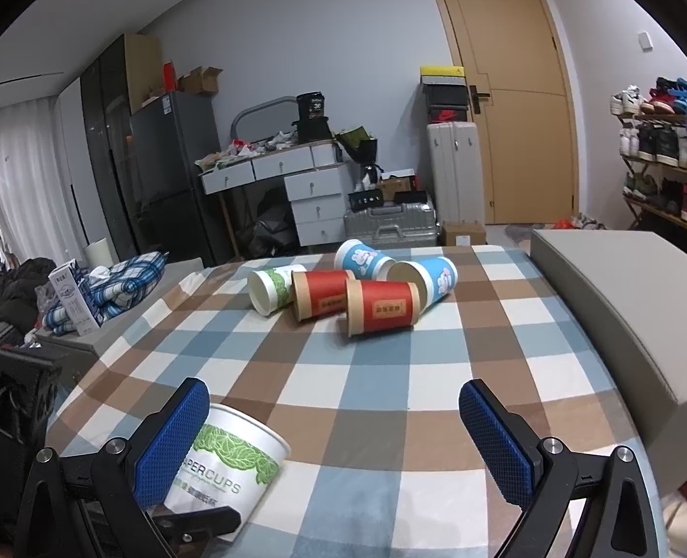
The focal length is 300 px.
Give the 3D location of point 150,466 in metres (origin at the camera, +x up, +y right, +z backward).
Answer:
(-0.050, -0.052, -0.057)

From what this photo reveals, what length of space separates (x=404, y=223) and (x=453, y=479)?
1.35 meters

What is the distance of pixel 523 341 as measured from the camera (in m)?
0.29

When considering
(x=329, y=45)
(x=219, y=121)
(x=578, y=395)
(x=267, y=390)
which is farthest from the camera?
(x=219, y=121)

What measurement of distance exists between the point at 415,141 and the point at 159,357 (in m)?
1.97

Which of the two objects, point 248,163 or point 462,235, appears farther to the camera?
point 248,163

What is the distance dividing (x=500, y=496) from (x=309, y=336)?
0.928 ft

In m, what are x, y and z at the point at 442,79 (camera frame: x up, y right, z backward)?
(1.113, 0.553, -1.329)

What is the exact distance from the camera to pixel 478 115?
5.431 feet

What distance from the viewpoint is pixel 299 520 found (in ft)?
0.51

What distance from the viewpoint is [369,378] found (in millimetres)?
285

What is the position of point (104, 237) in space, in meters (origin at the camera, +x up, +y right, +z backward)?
(0.448, -2.333, -2.224)

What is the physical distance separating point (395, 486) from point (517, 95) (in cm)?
226.5

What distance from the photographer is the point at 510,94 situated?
1.52m

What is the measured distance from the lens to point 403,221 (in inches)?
56.19

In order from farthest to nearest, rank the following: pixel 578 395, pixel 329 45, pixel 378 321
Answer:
1. pixel 329 45
2. pixel 378 321
3. pixel 578 395

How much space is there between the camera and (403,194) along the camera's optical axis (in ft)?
4.78

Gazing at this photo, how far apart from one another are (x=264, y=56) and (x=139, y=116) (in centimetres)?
101.7

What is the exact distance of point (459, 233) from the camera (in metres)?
1.45

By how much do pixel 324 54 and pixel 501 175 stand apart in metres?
1.49

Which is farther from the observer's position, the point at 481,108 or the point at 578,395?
the point at 481,108

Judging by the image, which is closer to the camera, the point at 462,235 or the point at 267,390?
the point at 267,390

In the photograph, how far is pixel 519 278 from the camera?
1.357ft
